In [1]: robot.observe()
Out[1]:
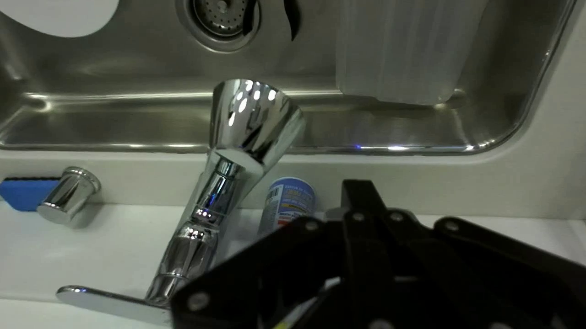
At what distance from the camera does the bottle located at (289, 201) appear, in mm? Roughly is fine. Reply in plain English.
The camera sees the bottle located at (289, 201) at a depth of 397 mm.
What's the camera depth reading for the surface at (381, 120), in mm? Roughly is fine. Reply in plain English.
The distance between the lens and the surface at (381, 120) is 451 mm.
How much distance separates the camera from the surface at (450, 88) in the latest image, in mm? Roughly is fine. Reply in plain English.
The surface at (450, 88) in the latest image has a depth from the camera of 425 mm.
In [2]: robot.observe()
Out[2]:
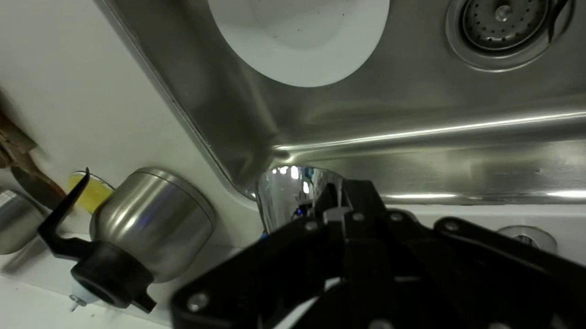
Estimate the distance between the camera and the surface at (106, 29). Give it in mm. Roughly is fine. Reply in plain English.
The z-distance from the camera to the surface at (106, 29) is 366 mm.
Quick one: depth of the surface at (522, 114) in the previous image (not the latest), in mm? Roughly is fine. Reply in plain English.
The distance from the camera to the surface at (522, 114) in the previous image (not the latest) comes out to 379 mm.
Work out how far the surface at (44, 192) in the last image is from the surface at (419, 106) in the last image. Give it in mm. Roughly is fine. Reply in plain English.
The distance separating the surface at (44, 192) in the last image and the surface at (419, 106) in the last image is roughly 801 mm.
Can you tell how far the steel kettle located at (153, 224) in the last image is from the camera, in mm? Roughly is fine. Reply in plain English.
The camera is separated from the steel kettle located at (153, 224) in the last image by 471 mm.
